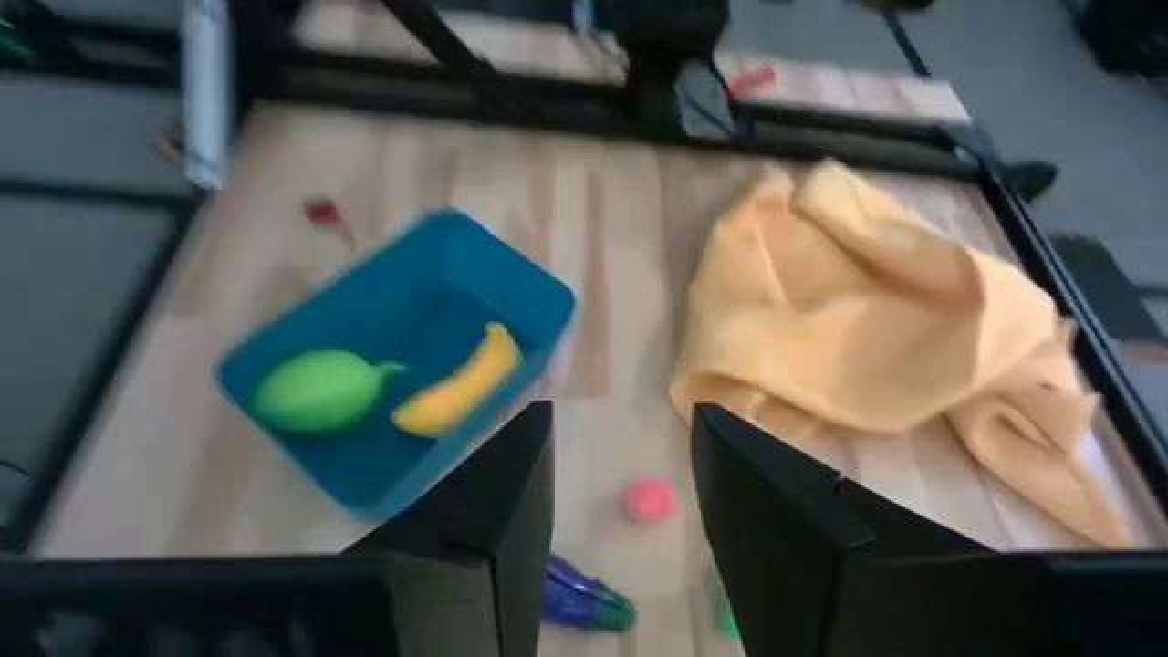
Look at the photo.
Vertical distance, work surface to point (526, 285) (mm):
49
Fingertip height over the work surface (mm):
268
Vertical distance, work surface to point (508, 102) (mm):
26
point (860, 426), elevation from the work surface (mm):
19
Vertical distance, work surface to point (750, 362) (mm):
32
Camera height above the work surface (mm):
366
